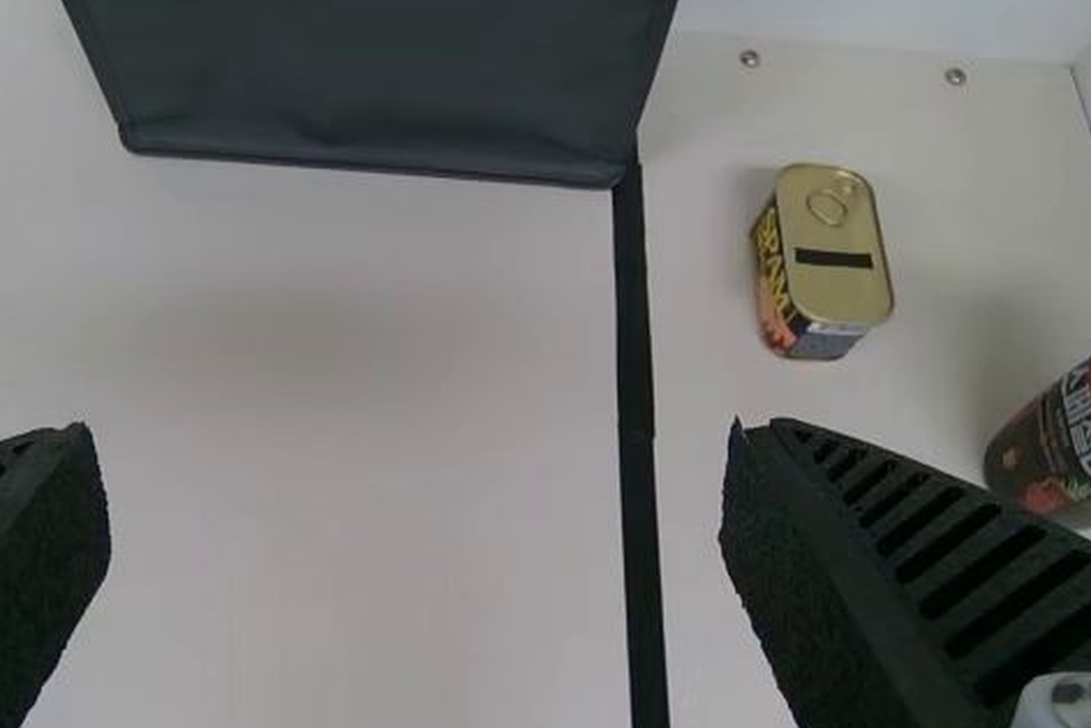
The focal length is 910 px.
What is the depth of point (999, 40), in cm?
60.1
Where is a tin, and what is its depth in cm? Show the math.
Pixel: (826, 292)
Endpoints: (814, 165), (830, 359)
Size in the image = √((830 − 814)² + (359 − 165)²) = 195 px
True size ≈ 10.9 cm
Depth = focal length × true size ÷ size in the image = 910 × 10.9 ÷ 195 = 50.9 cm
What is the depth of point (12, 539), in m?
0.091
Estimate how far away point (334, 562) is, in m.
0.435
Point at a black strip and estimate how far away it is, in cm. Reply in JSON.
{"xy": [629, 241], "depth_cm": 52.6}
